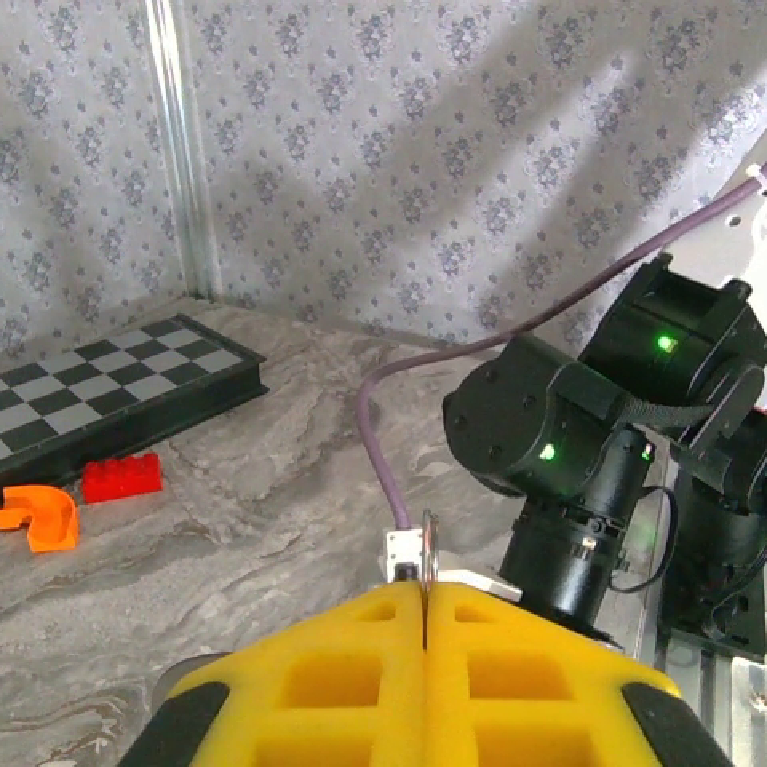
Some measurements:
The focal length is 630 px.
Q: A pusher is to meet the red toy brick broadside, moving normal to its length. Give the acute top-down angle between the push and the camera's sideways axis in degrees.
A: 75
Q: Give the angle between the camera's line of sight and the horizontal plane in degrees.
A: 30
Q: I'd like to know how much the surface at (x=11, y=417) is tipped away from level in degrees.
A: 0
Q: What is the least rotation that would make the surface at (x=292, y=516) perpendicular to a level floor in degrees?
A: 90
